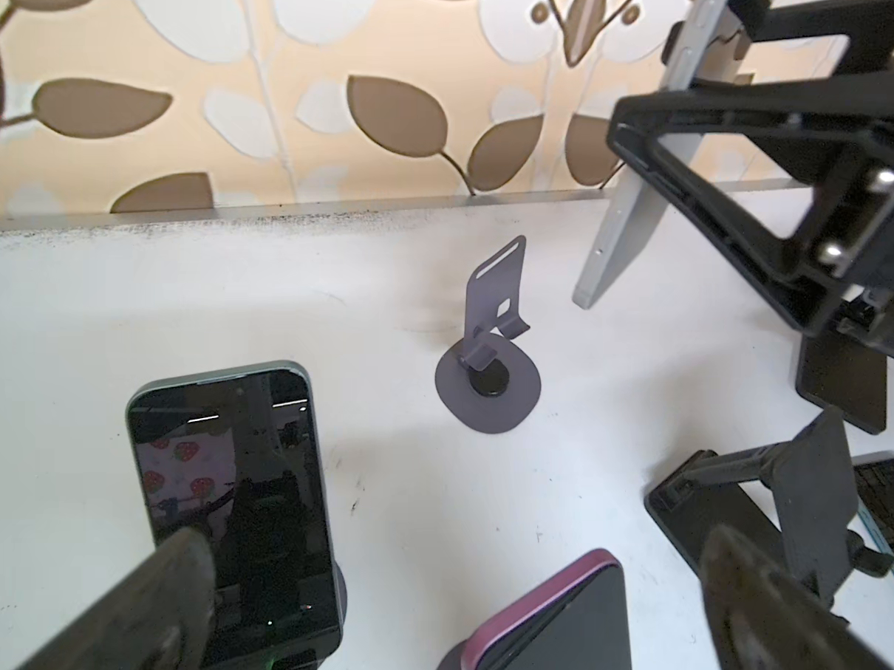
the purple-edged phone forward separation from the gripper tips along the gripper's pointing direction (metres): 0.04
sideways offset of the purple-edged phone from fingertips (metres; positive means right): +0.03
L/R offset from the jaws to the phone stand located at (803, 469) (metres; count right as positive): +0.19
Up or down in image to aim the jaws at the purple-edged phone: down
the phone stand located at (803, 469) forward distance from tips along the gripper's pointing direction (metres): 0.13
